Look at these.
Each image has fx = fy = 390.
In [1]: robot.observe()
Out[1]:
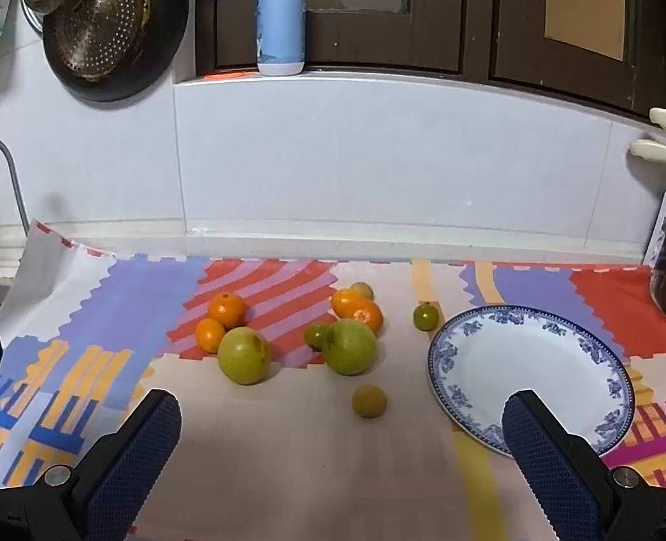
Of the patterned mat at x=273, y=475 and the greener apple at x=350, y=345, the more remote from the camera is the greener apple.
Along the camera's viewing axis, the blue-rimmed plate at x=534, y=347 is 374 mm out.
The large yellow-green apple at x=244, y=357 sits 319 mm from the camera.
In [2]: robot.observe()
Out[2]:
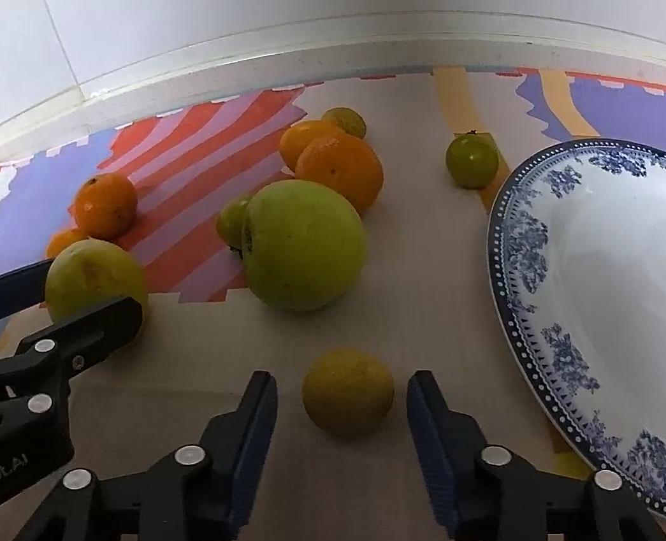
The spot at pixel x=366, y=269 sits 168 mm from the camera.
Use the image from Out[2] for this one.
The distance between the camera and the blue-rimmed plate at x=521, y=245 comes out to 151 mm.
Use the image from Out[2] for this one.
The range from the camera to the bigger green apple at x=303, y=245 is 130 mm.
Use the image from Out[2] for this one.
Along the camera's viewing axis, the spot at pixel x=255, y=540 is 102 mm out.
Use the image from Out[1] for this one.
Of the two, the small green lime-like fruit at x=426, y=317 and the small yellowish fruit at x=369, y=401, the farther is the small green lime-like fruit.
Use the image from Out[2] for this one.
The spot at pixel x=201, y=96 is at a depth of 286 mm.
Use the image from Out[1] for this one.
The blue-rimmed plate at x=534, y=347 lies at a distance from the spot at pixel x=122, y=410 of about 409 mm.
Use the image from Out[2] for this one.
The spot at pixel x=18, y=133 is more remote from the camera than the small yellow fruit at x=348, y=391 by 184 mm.
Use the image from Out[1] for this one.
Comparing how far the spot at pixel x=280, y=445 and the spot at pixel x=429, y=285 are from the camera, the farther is the spot at pixel x=429, y=285.
